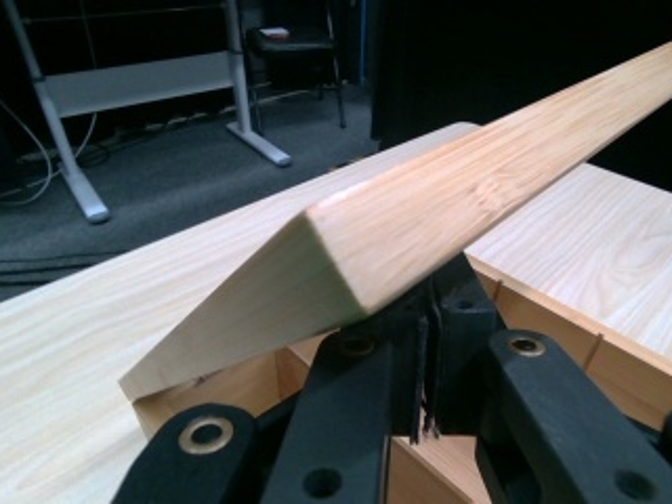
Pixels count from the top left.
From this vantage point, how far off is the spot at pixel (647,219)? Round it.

51 centimeters

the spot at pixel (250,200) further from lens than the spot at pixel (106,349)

yes

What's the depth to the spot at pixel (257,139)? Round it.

211 centimeters

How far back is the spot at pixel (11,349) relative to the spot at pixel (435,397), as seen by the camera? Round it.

28 centimeters

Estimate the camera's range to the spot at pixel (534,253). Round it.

45 centimeters

